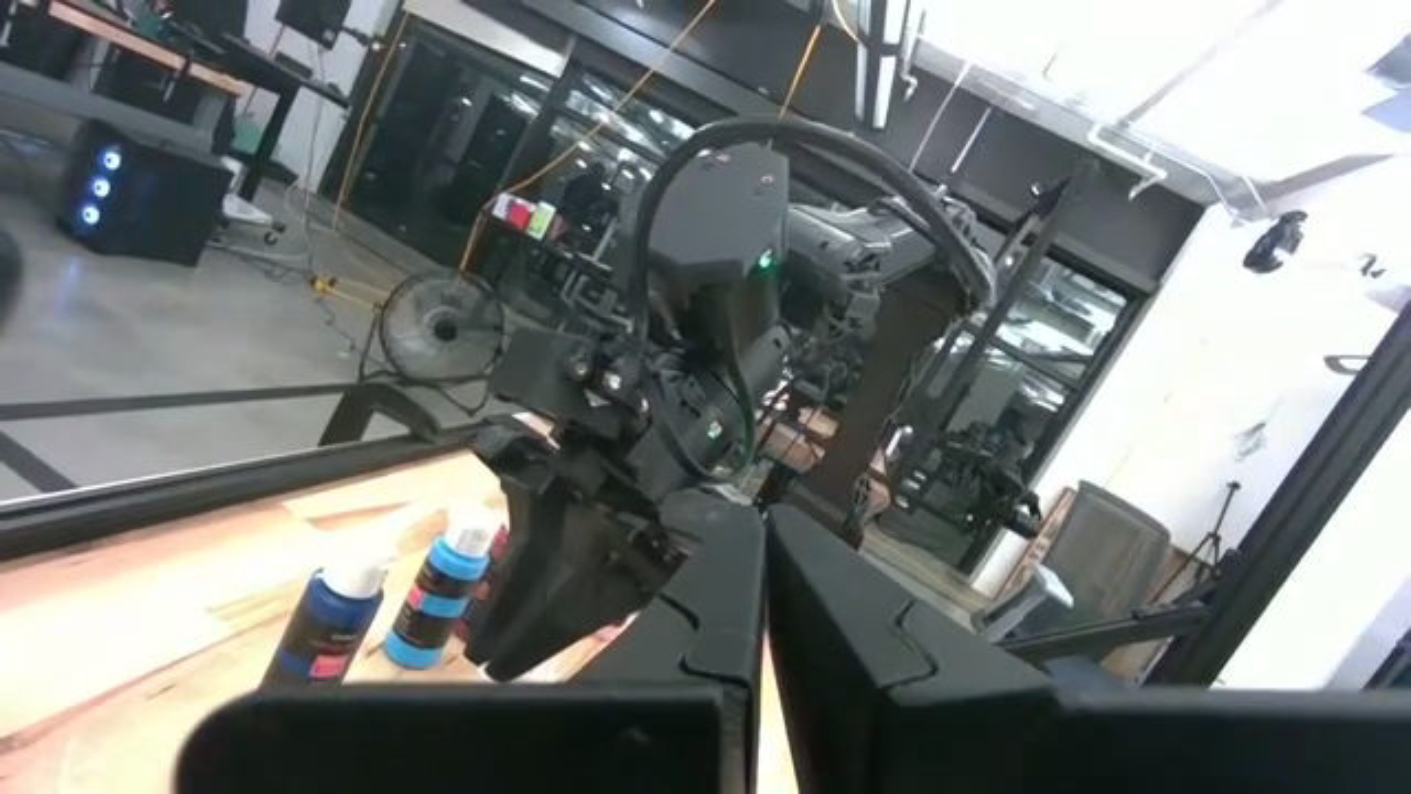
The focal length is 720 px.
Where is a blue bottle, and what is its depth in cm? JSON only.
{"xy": [457, 559], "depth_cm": 40.9}
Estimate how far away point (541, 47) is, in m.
4.031
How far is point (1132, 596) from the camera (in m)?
2.740
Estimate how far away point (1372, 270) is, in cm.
310.0
